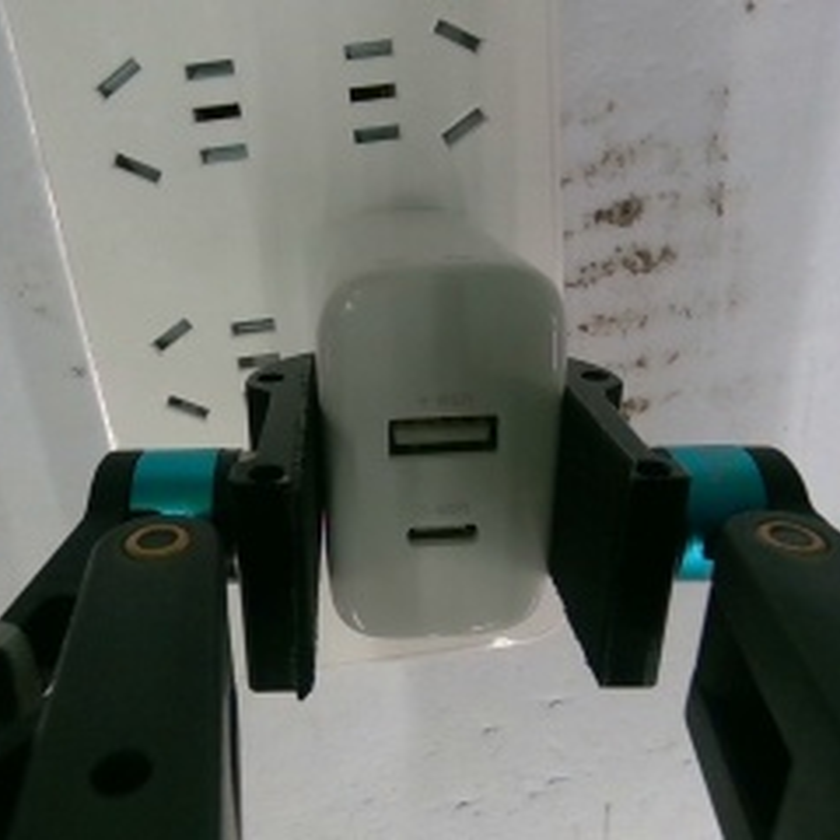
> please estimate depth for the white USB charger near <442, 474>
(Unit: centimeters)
9.6 cm.
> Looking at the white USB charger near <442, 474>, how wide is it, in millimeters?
29 mm.
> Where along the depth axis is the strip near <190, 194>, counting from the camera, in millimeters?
126 mm.
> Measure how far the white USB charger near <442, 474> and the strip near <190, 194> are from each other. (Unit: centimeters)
6.6 cm.
